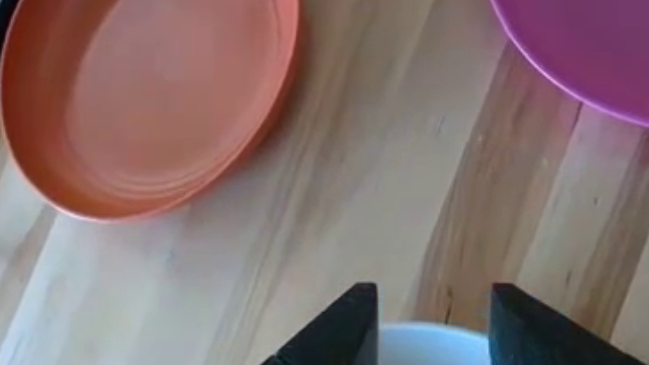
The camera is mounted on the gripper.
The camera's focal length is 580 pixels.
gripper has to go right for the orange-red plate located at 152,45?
no
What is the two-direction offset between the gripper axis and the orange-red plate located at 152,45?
left by 15.1 centimeters and up by 3.1 centimeters
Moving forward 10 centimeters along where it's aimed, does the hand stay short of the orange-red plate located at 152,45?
yes
